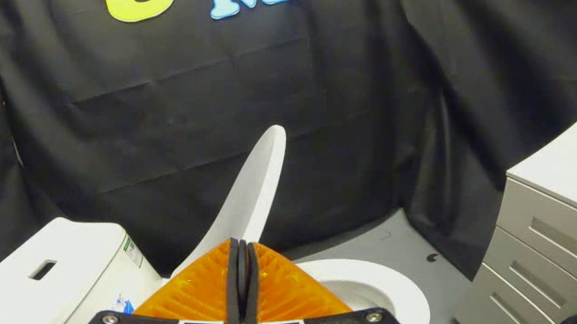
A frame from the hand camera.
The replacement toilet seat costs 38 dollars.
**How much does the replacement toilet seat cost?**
38 dollars

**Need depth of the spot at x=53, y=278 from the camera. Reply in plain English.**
30.8 cm from the camera.

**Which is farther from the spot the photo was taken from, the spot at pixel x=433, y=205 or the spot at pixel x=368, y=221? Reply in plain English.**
It's the spot at pixel x=368, y=221.

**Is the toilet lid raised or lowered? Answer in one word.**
Raised

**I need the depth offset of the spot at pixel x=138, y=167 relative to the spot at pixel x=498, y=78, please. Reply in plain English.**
It's 23.1 cm deeper.

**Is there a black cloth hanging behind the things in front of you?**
Yes, there is.

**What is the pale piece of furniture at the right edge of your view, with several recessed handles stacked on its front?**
It is a set of drawers.

